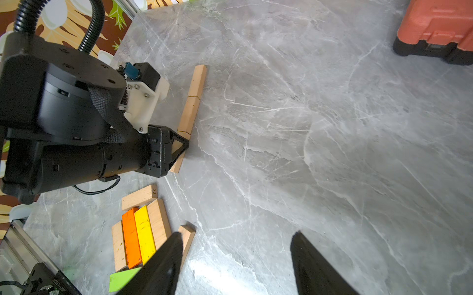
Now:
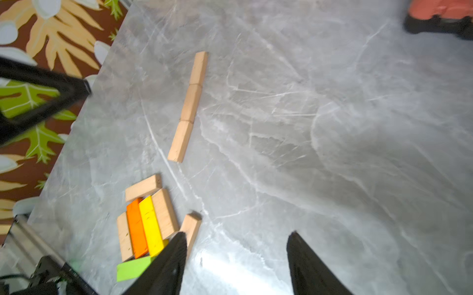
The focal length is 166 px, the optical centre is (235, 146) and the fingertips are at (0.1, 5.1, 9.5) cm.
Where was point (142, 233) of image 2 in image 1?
[136, 243]
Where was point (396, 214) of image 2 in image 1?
[385, 233]
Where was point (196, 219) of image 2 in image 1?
[190, 231]
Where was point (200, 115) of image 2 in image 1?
[197, 127]
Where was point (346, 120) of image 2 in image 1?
[337, 137]
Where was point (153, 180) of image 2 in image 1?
[149, 190]
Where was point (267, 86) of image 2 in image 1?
[262, 101]
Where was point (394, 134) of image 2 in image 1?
[384, 153]
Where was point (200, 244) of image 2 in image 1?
[193, 256]
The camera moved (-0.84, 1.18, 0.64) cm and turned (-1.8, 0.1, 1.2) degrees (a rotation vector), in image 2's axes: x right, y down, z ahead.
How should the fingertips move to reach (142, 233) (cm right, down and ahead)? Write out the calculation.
Match in image 1: (136, 243)
Lens distortion: small
Corrected for the turn = (136, 243) rotated by (1.8, -0.1, -1.2) degrees = (139, 238)
Parallax in y = 238 - 233 = 5 px, too small to triangulate
Depth by eye ≈ 28.8 cm
Right of the camera ≈ -16.2 cm
Down from the camera ≈ 14.1 cm
Offset = (right, down, depth) - fingertips = (-16.2, 14.1, 28.8) - (0.1, 5.1, 9.5) = (-16.3, 9.0, 19.3) cm
Is that point where the fingertips would close? no
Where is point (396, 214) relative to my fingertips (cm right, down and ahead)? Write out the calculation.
Match in image 1: (385, 233)
Lens distortion: small
Corrected for the turn = (385, 233) rotated by (1.8, -0.1, -1.2) degrees = (384, 223)
Parallax in x = 384 - 396 = -12 px
Pixels from centre = 384 - 235 = 149 px
Depth = (focal length × move right - pixels from centre × move ahead) / parallax = (166 × (-0.84) - 149 × 0.64) / (-12) = (-139.44 - 95.36) / (-12) = -234.8 / (-12) = 19.6 cm
Right of the camera ≈ 19.1 cm
Down from the camera ≈ 7.5 cm
Offset = (right, down, depth) - fingertips = (19.1, 7.5, 19.6) - (0.1, 5.1, 9.5) = (19.0, 2.4, 10.1) cm
Is that point where the fingertips would close? no
